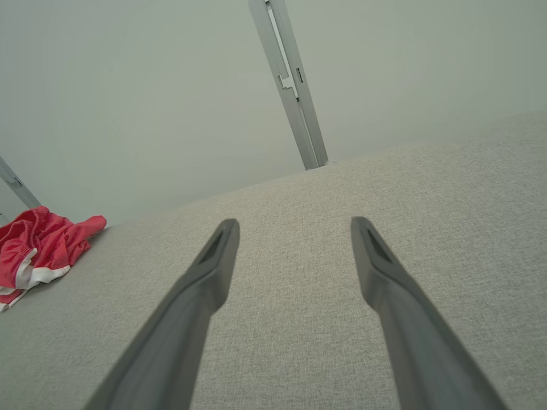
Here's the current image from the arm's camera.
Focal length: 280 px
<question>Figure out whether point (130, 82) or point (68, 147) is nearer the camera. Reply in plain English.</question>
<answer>The closer one is point (130, 82).</answer>
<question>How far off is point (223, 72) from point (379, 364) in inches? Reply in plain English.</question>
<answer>The distance is about 26.2 in.</answer>
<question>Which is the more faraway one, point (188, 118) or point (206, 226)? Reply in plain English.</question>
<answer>The more distant is point (188, 118).</answer>
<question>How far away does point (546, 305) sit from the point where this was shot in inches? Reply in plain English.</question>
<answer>The depth is 6.9 in.</answer>
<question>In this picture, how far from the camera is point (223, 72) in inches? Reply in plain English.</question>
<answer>26.1 in from the camera.</answer>
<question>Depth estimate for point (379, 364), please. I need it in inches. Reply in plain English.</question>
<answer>Maybe 7.3 in.</answer>
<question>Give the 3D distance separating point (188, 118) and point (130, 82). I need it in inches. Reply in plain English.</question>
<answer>Around 6.4 in.</answer>
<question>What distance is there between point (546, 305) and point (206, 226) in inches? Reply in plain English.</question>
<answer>About 14.6 in.</answer>
